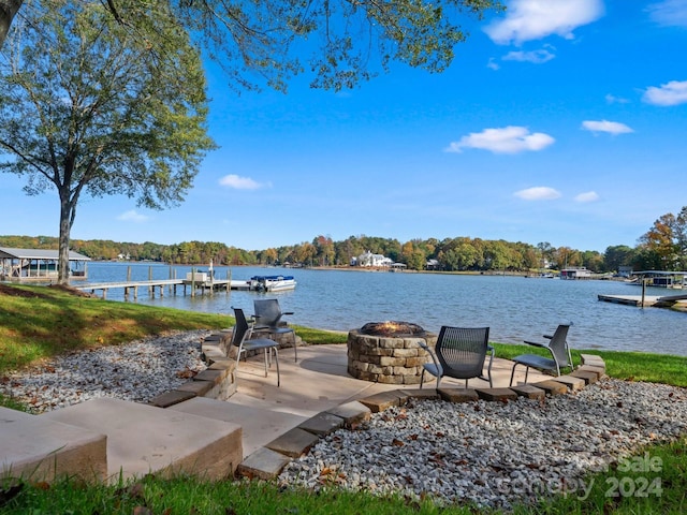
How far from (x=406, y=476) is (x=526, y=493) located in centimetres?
73

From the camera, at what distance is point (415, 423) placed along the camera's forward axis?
3783 mm

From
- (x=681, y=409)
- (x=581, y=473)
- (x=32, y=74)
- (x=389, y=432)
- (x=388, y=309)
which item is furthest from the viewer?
(x=388, y=309)

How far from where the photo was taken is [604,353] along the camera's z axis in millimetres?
9312

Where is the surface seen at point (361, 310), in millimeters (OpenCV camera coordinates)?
(1110, 3329, 26391)

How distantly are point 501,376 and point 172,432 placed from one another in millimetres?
5138

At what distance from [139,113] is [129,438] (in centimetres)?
1661

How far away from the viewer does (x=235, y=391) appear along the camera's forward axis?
16.8 ft

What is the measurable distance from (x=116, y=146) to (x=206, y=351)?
1426cm

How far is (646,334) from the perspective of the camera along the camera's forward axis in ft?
62.2

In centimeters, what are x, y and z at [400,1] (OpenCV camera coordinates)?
(79, -350, 576)

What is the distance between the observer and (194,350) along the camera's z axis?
21.7 ft

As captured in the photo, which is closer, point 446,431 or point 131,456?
point 131,456

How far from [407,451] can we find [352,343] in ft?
9.87

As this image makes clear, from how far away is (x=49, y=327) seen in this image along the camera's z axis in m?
6.71

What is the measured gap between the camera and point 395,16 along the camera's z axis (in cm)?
591

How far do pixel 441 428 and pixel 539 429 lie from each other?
2.87 feet

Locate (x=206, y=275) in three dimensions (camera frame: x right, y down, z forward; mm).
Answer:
(-13972, 1808, 43000)

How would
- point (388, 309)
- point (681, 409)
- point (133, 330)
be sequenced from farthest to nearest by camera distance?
point (388, 309), point (133, 330), point (681, 409)

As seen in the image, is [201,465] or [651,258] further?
[651,258]

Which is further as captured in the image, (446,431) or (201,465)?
(446,431)

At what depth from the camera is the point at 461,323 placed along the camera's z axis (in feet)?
68.2

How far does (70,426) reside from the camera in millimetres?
2152
